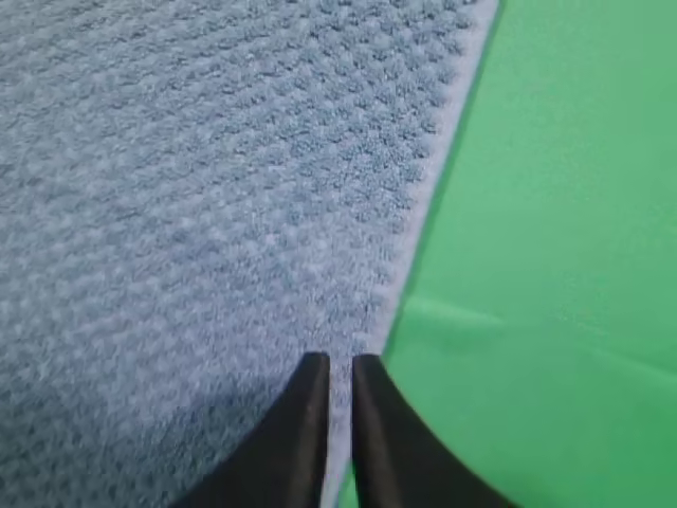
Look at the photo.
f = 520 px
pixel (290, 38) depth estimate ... 7.5 inches.
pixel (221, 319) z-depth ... 7.5 inches.
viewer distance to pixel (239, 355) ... 7.5 inches.
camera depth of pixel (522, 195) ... 7.4 inches.
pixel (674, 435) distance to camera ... 7.4 inches.
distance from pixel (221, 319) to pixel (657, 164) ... 6.5 inches.
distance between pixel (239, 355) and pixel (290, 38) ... 4.6 inches.
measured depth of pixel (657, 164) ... 7.4 inches.
